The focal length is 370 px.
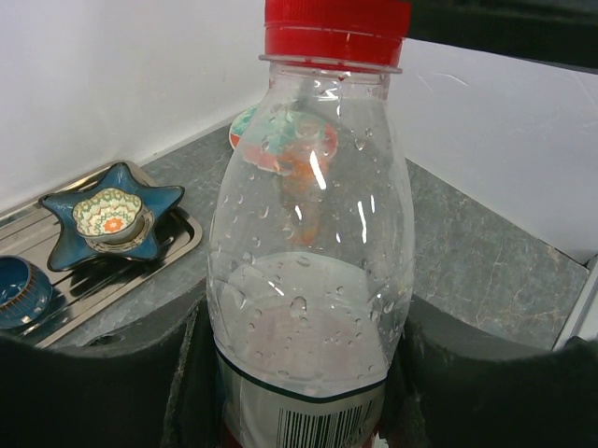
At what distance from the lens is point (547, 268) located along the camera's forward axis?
0.607 meters

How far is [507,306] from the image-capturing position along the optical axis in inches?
21.78

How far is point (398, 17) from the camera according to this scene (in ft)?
0.238

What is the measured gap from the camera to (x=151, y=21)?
57.9 cm

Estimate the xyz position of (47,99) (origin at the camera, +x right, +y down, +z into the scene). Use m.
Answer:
(-0.379, -0.186, 0.532)

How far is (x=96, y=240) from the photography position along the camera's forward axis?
521 millimetres

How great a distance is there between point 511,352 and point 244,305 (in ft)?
0.172

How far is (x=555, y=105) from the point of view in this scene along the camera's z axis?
56.8 centimetres

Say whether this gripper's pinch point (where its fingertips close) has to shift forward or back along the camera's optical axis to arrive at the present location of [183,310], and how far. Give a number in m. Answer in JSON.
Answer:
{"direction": "back", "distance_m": 0.054}

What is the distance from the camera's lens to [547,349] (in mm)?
512

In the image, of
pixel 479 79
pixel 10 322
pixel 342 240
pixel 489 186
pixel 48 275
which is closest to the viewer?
pixel 342 240

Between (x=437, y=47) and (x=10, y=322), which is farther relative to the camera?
(x=437, y=47)

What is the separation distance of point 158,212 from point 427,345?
1.888ft

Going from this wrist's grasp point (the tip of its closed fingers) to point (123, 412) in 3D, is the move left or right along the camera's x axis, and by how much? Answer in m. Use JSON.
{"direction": "left", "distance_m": 0.027}

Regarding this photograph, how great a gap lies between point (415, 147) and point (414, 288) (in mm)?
354

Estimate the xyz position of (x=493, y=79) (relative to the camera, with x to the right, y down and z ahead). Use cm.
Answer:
(31.9, -24.6, 61.0)

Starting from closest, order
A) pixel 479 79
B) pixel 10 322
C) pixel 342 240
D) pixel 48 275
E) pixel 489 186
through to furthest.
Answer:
pixel 342 240 → pixel 10 322 → pixel 48 275 → pixel 479 79 → pixel 489 186

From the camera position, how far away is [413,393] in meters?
0.083

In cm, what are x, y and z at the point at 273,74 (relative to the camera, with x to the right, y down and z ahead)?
(-0.7, -3.3, 8.0)

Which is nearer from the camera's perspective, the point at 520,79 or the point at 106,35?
the point at 106,35

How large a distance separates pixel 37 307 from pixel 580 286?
80.3cm

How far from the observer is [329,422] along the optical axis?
0.079 meters

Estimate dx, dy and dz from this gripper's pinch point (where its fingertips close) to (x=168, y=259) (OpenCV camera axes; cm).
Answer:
(-20.4, 3.4, 40.3)

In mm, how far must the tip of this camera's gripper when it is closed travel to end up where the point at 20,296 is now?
453

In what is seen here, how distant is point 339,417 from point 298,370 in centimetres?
1.5

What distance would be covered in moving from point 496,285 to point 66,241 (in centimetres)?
65.4
